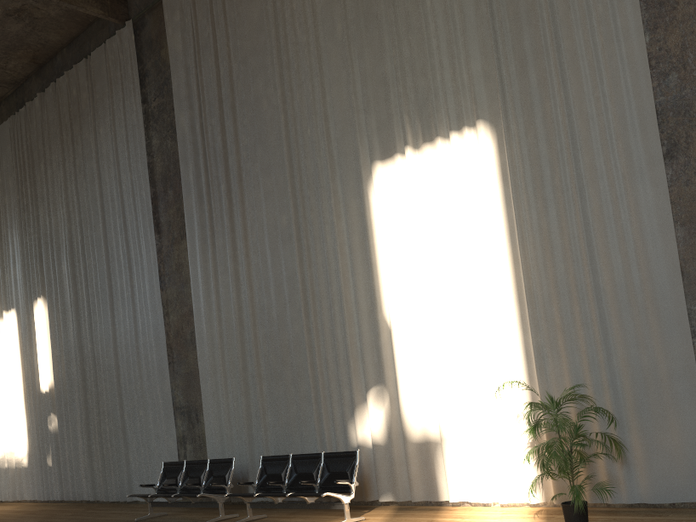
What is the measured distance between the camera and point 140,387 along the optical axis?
524 inches

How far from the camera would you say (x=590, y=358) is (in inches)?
301

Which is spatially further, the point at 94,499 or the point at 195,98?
the point at 94,499

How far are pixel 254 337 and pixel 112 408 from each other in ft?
14.3

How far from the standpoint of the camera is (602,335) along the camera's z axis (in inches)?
299

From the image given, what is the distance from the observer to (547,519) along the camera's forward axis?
7335mm

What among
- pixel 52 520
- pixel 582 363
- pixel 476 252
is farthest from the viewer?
pixel 52 520

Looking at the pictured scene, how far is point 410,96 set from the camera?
9.59m

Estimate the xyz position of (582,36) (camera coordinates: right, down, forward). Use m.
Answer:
(2.43, -2.30, 8.06)

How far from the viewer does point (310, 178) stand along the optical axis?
10.7m

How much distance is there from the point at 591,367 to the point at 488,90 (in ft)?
11.1

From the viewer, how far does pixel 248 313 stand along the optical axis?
11.5m

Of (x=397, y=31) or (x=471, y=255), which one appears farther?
(x=397, y=31)

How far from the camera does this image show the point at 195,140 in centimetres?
1261

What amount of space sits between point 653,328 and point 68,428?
12055 mm

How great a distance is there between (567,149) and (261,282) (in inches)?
200

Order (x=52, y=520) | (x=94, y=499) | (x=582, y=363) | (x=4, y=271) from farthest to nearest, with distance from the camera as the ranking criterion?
(x=4, y=271), (x=94, y=499), (x=52, y=520), (x=582, y=363)

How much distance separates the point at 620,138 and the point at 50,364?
12.6 metres

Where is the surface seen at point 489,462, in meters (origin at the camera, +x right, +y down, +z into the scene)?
(1.64, 2.33, 8.44)

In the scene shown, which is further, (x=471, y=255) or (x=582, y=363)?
(x=471, y=255)

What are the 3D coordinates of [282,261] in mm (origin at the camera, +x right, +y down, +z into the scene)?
(-960, 16, 10981)

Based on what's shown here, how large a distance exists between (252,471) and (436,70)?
20.7 feet

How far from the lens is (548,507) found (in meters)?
7.98
